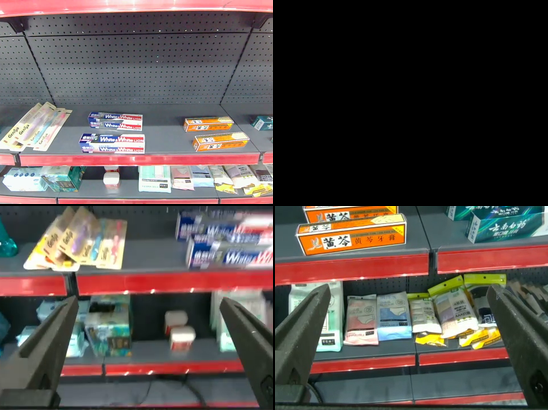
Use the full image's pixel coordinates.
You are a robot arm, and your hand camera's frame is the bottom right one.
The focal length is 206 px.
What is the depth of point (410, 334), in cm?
70.1
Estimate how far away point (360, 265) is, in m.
0.364
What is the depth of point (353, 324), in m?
0.724
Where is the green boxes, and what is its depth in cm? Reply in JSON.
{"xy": [504, 211], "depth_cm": 36.3}
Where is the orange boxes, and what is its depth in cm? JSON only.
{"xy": [352, 235], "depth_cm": 35.0}
